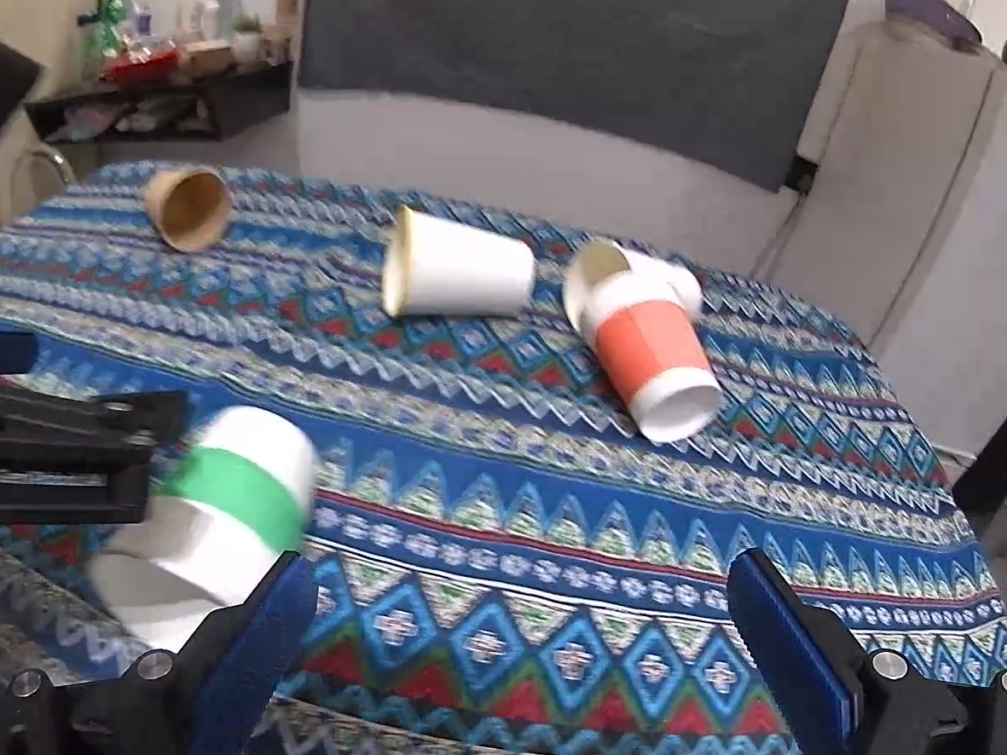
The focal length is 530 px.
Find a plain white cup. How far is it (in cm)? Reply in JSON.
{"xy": [442, 267], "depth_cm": 32.3}
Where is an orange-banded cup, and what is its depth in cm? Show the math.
Pixel: (637, 330)
Edge pixels: (607, 279), (699, 430)
Size in the image = sqrt((699 - 607)^2 + (430 - 279)^2) = 177 px
Physical size: about 11.2 cm
Depth = focal length * physical size / size in the image = 530 * 11.2 / 177 = 33.5 cm
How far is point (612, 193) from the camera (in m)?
1.114
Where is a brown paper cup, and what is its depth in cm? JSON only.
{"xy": [187, 203], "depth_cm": 37.7}
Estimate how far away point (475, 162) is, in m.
1.097
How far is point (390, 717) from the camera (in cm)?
16.7
